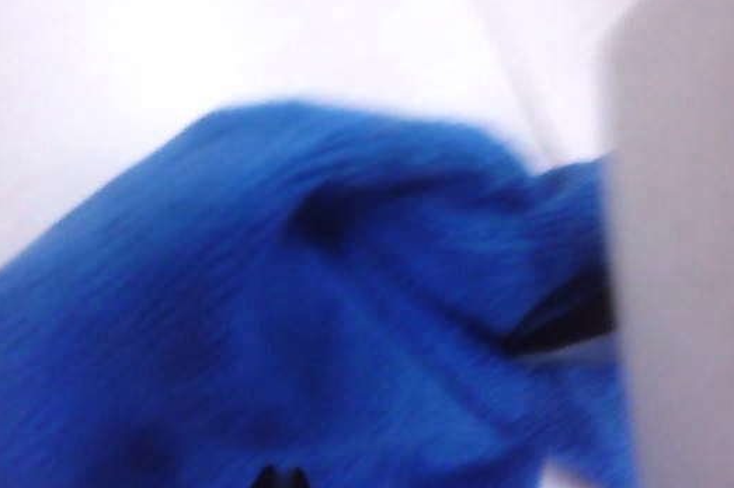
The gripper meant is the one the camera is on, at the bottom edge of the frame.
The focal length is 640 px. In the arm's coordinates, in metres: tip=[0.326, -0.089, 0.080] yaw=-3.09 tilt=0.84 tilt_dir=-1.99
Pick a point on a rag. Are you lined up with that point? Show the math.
Rag: at (235, 347)
Spot straight below the gripper: (206, 444)
Error right in the picture: about 0.003 m
Error up in the picture: about 0.020 m
Picture right, in the arm's axes = (cos(yaw), sin(yaw)) = (cos(-3.09), sin(-3.09)) = (-0.999, -0.052)
Picture up, in the arm's axes = (-sin(yaw), cos(yaw)) = (0.052, -0.999)
Move = error right * picture right + error up * picture up = 0.003 * (-0.999, -0.052) + 0.020 * (0.052, -0.999) = (-0.002, -0.020) m
Goal = tip + move = (0.326, -0.089) + (-0.002, -0.020) = (0.324, -0.109) m
Length of the move = sqrt((-0.002)^2 + (-0.020)^2) = 0.02010 m
Lined up (within 0.02 m)? 0.02010 >= 0.02, so no
